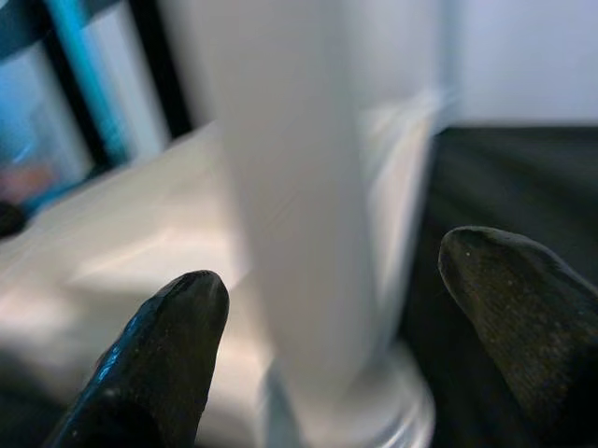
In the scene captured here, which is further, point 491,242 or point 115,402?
point 491,242

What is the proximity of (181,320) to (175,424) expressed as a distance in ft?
0.061

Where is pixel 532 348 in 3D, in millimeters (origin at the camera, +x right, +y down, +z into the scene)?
(41, 23, 66)

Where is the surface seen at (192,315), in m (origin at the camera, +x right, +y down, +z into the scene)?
(-0.023, 0.021, 0.081)

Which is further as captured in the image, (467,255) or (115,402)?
(467,255)

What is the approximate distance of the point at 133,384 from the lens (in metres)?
0.061

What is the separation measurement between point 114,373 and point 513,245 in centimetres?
7.9

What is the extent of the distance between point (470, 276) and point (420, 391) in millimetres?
110

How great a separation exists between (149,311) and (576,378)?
2.93 inches

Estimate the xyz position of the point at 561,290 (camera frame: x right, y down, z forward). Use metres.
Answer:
(0.045, 0.012, 0.065)

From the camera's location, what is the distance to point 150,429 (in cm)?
6.2

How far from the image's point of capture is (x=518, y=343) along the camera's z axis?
6.9cm

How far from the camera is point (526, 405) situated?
67mm

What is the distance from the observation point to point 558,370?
0.061 meters

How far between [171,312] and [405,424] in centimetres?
13.0

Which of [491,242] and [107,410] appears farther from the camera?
[491,242]

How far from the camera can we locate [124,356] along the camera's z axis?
6.4 centimetres

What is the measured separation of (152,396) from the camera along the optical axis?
0.210 feet

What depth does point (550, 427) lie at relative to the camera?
0.207ft

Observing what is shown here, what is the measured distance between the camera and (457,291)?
9.3 cm
